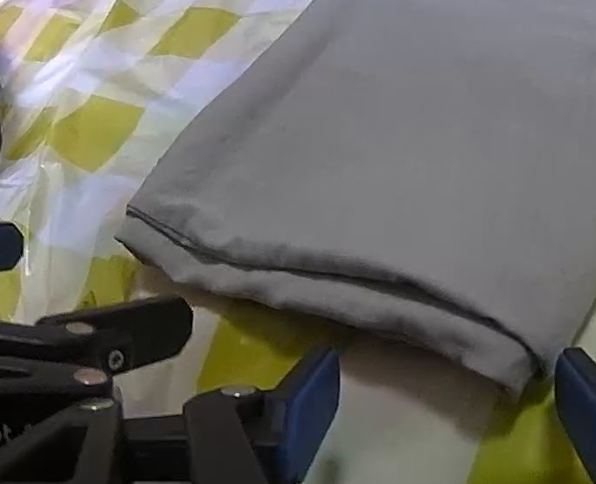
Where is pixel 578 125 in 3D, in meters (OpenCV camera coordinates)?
(0.099, -0.042, 0.214)

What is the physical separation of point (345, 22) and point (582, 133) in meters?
0.14

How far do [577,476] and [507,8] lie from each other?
0.21 m

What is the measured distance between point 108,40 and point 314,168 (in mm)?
311

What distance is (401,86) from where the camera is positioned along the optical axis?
26.1cm

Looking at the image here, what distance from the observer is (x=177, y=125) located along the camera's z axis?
14.71 inches

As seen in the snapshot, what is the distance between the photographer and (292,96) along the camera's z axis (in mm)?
278

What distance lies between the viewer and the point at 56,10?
0.59 meters

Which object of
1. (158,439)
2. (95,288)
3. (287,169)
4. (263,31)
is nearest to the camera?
(158,439)

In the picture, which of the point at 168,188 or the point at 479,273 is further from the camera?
the point at 168,188

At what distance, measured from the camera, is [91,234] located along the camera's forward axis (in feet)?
1.05

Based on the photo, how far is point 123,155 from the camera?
14.42 inches

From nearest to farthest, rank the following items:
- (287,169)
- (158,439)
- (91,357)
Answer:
(158,439), (91,357), (287,169)

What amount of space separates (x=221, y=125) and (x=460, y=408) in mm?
160

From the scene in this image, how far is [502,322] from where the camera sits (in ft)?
0.52

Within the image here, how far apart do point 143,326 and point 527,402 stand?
11.1 cm

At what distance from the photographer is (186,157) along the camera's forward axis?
0.881ft

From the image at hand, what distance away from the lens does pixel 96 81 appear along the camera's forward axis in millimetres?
435

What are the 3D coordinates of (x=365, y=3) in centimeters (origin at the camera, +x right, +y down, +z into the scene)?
(3.0, -11.8, 30.6)

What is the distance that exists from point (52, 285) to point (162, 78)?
0.17m

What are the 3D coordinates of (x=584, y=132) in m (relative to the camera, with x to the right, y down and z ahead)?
(0.100, -0.039, 0.212)

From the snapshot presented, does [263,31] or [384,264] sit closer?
[384,264]

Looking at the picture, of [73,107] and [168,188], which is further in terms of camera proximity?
[73,107]
